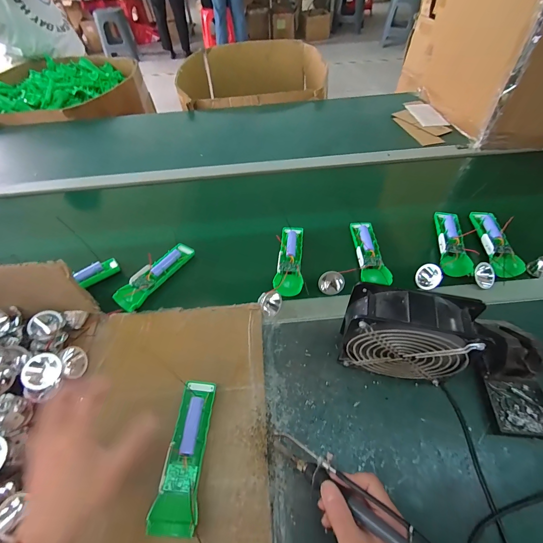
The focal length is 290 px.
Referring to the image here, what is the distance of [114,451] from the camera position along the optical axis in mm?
275

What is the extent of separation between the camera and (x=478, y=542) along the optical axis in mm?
306

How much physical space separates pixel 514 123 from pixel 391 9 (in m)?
1.916

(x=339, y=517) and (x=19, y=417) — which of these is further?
(x=19, y=417)

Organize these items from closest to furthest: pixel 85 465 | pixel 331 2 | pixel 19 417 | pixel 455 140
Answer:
pixel 85 465
pixel 19 417
pixel 455 140
pixel 331 2

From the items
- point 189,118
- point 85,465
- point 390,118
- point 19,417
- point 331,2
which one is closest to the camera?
point 85,465

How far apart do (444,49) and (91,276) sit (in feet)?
3.133

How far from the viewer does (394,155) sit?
721mm

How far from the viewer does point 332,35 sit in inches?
89.98

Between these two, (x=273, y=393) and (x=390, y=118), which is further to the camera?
(x=390, y=118)

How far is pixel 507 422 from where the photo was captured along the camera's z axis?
36.9 centimetres

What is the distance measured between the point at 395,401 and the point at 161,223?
690mm

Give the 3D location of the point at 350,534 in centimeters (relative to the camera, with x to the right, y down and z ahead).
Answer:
(7.2, 24.0, 26.8)

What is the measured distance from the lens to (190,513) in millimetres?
313

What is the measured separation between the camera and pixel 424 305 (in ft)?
1.070

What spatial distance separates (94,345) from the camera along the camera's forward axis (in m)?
0.456

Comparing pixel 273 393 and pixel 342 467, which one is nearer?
pixel 342 467

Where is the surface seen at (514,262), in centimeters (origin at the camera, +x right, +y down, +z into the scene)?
(40.6, -1.5, 49.1)

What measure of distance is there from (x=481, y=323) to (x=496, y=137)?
1.577 ft

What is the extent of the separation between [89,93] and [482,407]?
4.451ft

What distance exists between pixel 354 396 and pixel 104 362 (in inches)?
14.53

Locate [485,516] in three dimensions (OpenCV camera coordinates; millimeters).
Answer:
(233, 266, 319)

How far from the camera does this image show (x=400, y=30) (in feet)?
6.576
